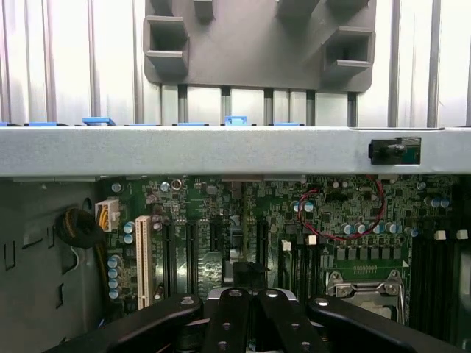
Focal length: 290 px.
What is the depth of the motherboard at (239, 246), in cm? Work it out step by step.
True span ~ 27.3 cm
Edges: (107, 245), (411, 249)
Span in the image = sqrt((411 - 107)**2 + (249 - 245)**2) = 304 px
Depth = focal length * true span / span in the image = 290 * 27.3 / 304 = 26.0 cm
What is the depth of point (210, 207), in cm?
25.4
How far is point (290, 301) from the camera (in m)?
0.10
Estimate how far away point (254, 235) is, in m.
0.26
